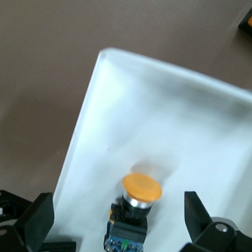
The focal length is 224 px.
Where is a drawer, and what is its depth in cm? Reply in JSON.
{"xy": [121, 120], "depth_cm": 21.4}
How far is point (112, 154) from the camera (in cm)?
22.0
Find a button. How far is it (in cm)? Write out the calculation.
Location: (140, 189)
Edges: (123, 178), (160, 197)
Apparent size = sqrt((160 - 123)^2 + (197 - 178)^2) = 42 px
True size ≈ 3.7 cm
Distance from the camera = focal length * true size / apparent size = 224 * 3.7 / 42 = 19.7 cm
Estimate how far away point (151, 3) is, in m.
0.40
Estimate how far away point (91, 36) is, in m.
0.40
